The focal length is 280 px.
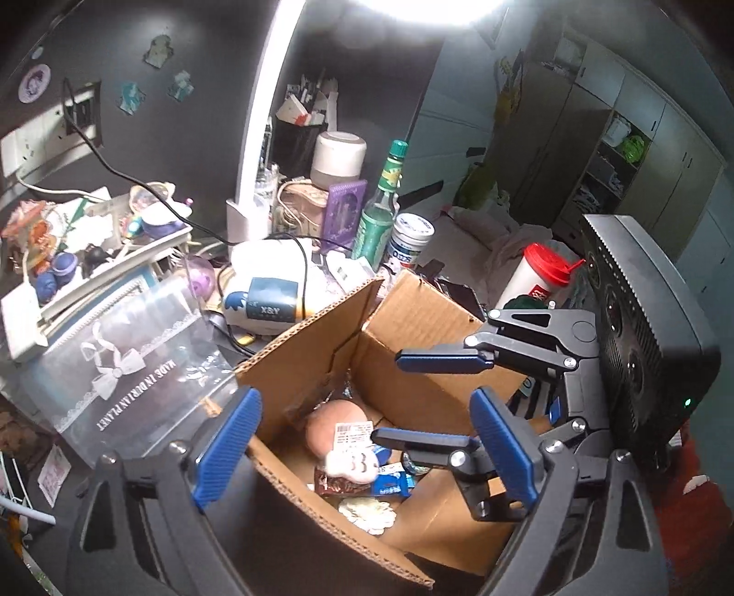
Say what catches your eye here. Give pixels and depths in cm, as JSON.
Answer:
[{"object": "red-lidded cup", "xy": [537, 280], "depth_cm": 36.7}, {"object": "pink round puff", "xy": [330, 427], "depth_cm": 25.6}, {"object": "small white plush toy", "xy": [351, 464], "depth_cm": 23.1}, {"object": "white pouch", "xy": [271, 294], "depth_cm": 33.2}, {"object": "green bottle", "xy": [381, 216], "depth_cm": 40.6}, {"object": "bow", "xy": [129, 367], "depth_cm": 21.1}]

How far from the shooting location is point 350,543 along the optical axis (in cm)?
9.6

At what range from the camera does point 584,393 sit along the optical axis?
10.3cm

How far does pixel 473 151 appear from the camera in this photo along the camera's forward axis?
1282 millimetres

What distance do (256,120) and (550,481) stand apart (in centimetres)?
38.4

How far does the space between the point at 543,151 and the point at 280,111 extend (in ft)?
7.747

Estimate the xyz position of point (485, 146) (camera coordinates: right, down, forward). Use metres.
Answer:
(0.773, -1.050, 1.473)

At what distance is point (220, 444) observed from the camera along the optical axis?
79 millimetres

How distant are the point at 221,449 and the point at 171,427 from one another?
25.3cm

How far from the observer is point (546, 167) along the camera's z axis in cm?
182.5

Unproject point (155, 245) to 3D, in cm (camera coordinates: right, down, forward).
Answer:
(-21.3, -6.6, 22.1)

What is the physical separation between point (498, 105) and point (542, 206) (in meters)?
1.008

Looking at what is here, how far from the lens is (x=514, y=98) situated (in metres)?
1.494

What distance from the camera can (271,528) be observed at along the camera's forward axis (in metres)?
0.214

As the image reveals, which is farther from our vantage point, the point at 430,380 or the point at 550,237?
the point at 550,237

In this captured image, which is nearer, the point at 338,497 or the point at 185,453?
the point at 185,453

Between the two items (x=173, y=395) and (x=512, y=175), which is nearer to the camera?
(x=173, y=395)

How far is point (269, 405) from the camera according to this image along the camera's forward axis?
20.2 centimetres
